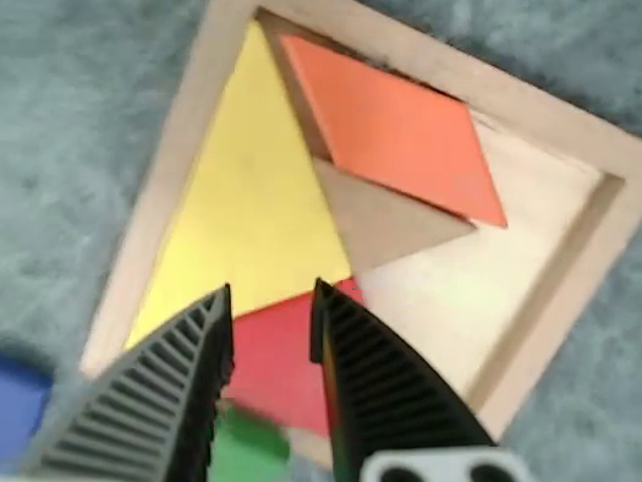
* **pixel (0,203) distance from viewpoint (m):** 0.133
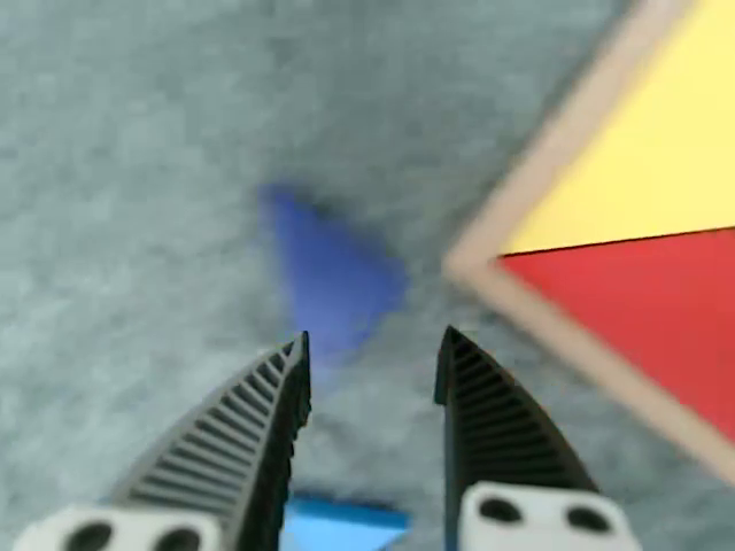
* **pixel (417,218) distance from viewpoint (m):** 0.149
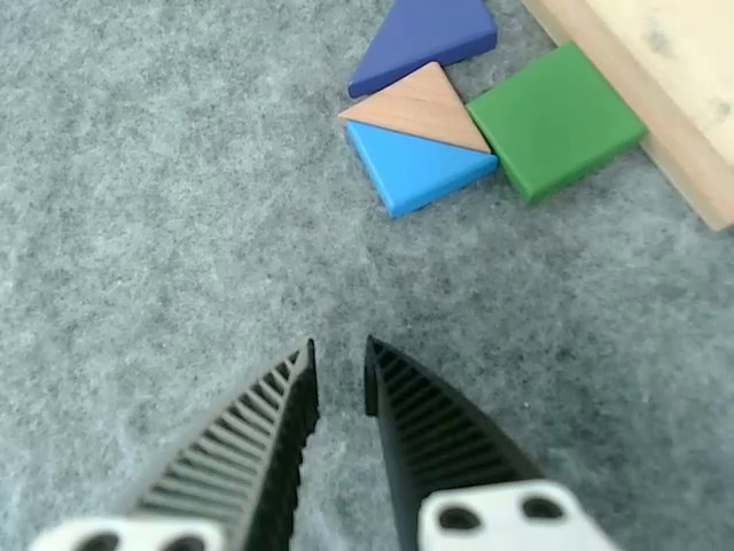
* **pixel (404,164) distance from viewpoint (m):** 0.152
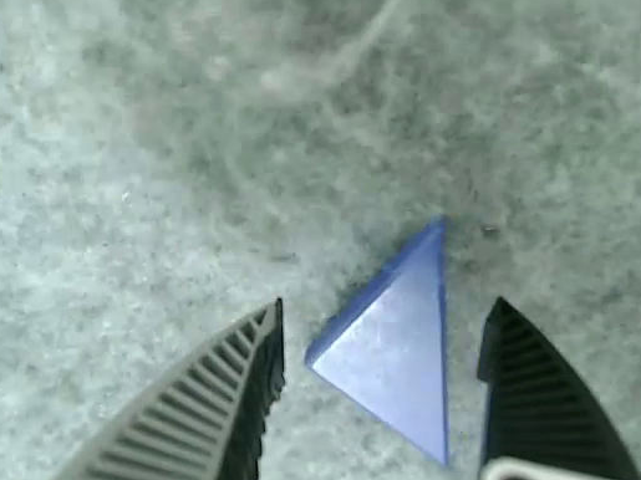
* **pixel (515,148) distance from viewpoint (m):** 0.123
